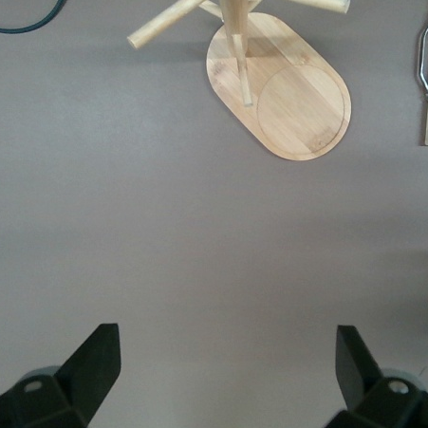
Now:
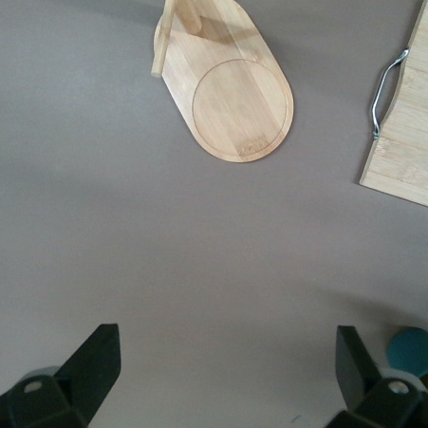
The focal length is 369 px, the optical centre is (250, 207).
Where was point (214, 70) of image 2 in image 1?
[268, 83]
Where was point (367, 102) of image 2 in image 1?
[413, 69]
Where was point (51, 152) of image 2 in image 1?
[141, 200]
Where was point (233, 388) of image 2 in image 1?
hidden
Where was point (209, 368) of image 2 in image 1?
[334, 350]
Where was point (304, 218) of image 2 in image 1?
[383, 191]
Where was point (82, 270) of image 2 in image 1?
[196, 298]
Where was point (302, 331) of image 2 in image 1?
[408, 292]
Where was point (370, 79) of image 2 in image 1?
[410, 47]
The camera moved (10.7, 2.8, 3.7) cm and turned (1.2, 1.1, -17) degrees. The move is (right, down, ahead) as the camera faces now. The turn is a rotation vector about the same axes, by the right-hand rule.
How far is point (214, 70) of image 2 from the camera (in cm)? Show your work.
In image 1: (268, 83)
Lens distortion: small
Corrected for the turn = (268, 83) rotated by (-1.2, -1.1, 17) degrees = (295, 101)
Disparity in x = 295 − 214 = 81 px
Pixels from centre = 295 − 250 = 45 px
Depth = (focal length × move right − pixels from centre × move ahead) ÷ disparity = (369 × 10.7 − 45 × 3.7) ÷ 81 = (3948.3 − 166.5) ÷ 81 = 3781.8 ÷ 81 = 46.7 cm
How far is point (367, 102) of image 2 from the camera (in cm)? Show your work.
In image 1: (413, 69)
Lens distortion: small
Corrected for the turn = (413, 69) rotated by (-1.2, -1.1, 17) degrees = (435, 130)
Disparity in x = 435 − 367 = 68 px
Pixels from centre = 435 − 250 = 185 px
Depth = (focal length × move right − pixels from centre × move ahead) ÷ disparity = (369 × 10.7 − 185 × 3.7) ÷ 68 = (3948.3 − 684.5) ÷ 68 = 3263.8 ÷ 68 = 48.0 cm
